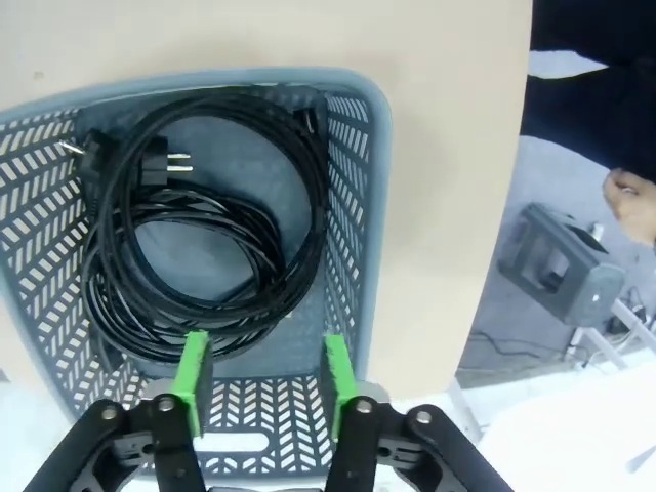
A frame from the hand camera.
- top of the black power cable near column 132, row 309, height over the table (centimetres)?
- Around 6.2 centimeters.
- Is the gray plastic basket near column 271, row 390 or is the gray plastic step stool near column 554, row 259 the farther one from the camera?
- The gray plastic step stool.
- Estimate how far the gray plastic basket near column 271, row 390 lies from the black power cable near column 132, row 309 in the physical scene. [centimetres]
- Around 16.0 centimeters.
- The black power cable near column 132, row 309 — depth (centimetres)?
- Around 28.5 centimeters.
